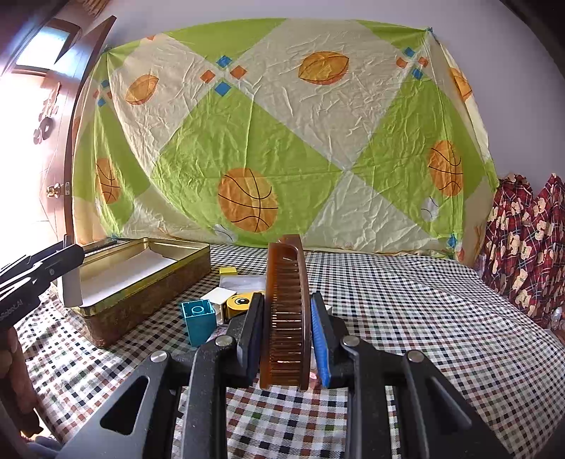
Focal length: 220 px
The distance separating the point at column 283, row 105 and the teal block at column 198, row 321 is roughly 50.4cm.
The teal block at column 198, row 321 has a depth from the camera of 19.0cm.
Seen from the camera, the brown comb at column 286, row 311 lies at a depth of 11.0cm.
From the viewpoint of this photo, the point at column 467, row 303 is 26.5cm away.
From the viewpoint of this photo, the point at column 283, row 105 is 46.1cm away.
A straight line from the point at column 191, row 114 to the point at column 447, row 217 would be 75.7cm long.
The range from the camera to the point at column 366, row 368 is 6.2cm.
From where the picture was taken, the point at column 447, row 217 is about 47.9cm away.
